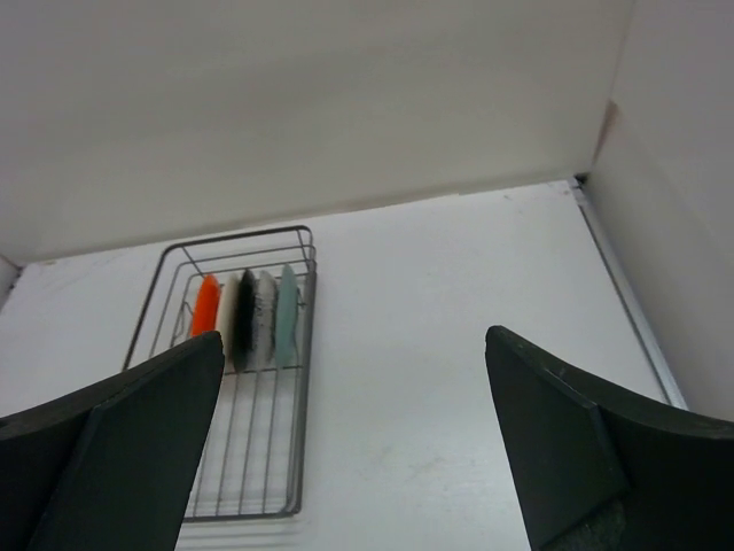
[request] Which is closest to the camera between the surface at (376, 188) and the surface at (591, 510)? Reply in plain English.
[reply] The surface at (591, 510), it seems.
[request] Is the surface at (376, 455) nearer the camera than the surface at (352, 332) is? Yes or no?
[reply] yes
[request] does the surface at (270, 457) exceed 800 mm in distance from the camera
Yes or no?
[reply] no
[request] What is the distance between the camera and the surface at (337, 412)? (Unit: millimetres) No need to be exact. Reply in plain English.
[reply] I'd say 621 mm.
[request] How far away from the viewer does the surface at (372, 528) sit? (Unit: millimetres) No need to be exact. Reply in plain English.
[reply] Roughly 528 mm from the viewpoint.
